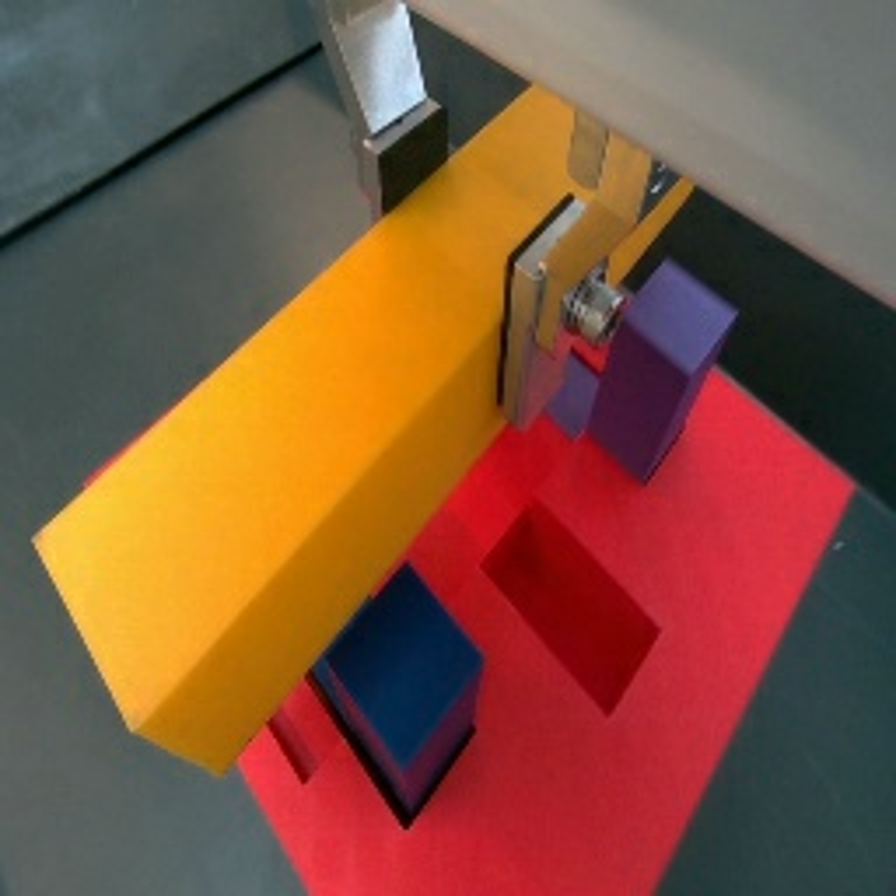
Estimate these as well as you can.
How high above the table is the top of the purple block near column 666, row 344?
about 4.3 inches
